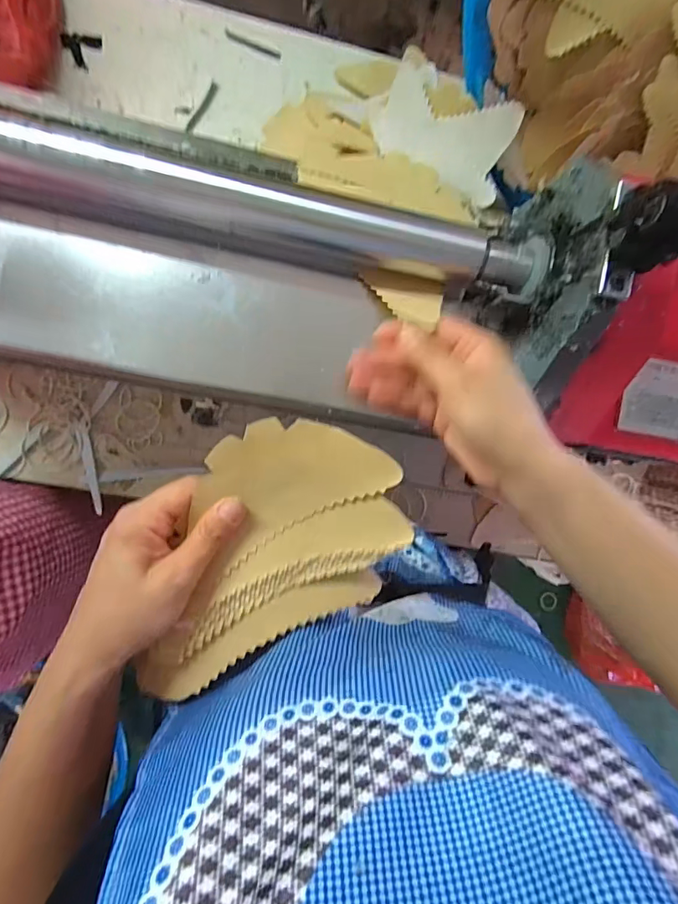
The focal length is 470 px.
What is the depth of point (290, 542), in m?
0.297
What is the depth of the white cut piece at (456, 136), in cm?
45.9
